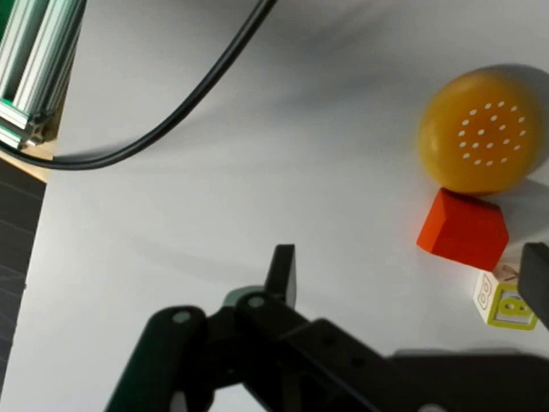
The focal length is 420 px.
1. Looking at the orange block at pixel column 464, row 235, how wide is it? Measure in centimeters. Round it.
Approximately 5 centimeters.
2. Estimate, in the real 3D scene, the distance from the orange block at pixel column 464, row 235 to the lettered block at pixel column 504, row 311. Measure in centimeters. Round it.
Approximately 6 centimeters.
